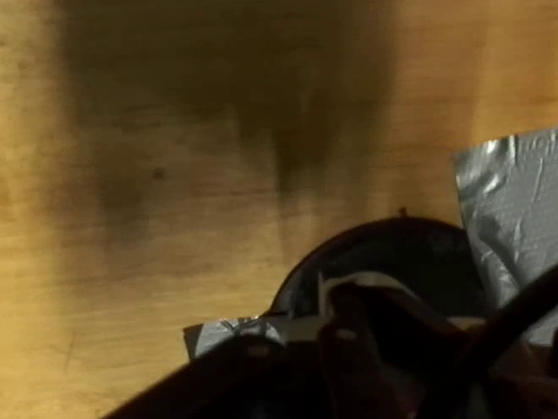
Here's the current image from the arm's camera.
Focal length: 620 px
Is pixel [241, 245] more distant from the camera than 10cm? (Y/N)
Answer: Y
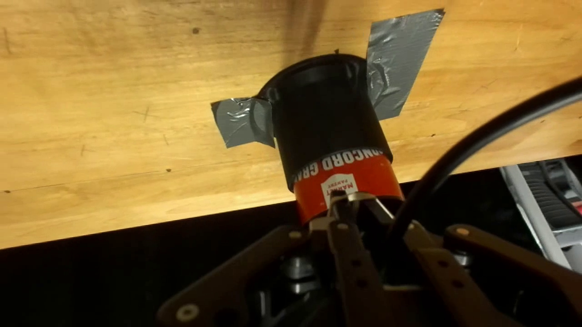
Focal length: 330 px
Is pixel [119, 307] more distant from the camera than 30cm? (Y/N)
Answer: Y
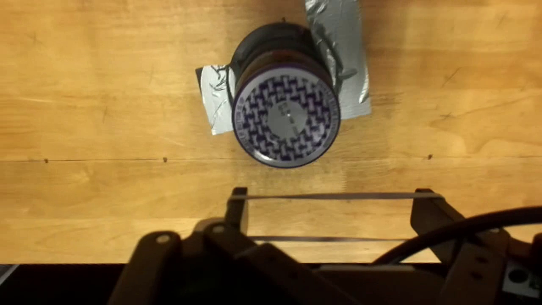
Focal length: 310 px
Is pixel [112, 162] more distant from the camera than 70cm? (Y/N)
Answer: N
